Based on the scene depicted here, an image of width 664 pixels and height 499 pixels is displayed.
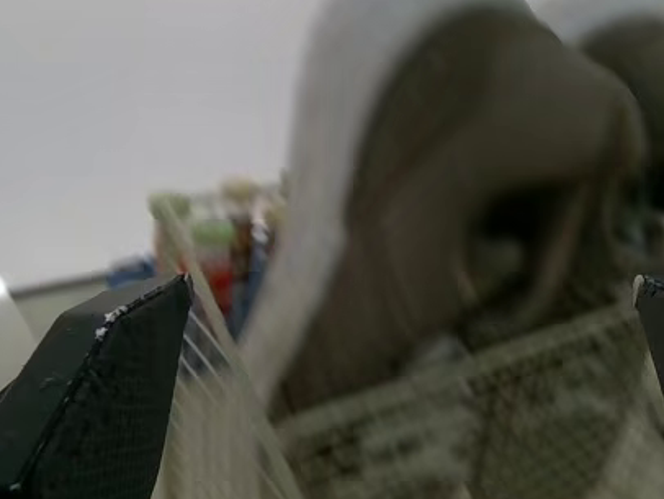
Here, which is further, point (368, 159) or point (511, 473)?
point (511, 473)

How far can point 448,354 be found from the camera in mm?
237

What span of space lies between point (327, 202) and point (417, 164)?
0.039 metres

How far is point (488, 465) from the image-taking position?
0.990 feet

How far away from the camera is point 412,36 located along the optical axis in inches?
7.63

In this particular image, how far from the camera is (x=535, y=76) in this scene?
0.175 m

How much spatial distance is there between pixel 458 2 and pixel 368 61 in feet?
0.108

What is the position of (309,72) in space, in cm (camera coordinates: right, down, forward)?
(-0.7, -6.1, 22.2)

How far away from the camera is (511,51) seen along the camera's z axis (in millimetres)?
182

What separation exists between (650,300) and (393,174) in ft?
0.347

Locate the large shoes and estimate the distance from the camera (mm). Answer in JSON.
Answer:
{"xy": [468, 195], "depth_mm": 182}

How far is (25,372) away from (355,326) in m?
0.151

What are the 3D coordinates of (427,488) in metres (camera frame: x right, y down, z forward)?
(0.041, 0.101, 0.271)

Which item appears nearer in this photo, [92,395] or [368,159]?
[92,395]

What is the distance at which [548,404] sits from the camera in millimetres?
292

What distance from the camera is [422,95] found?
0.622ft

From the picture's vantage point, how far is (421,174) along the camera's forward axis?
0.188m

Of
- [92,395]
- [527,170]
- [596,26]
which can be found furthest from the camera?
[596,26]
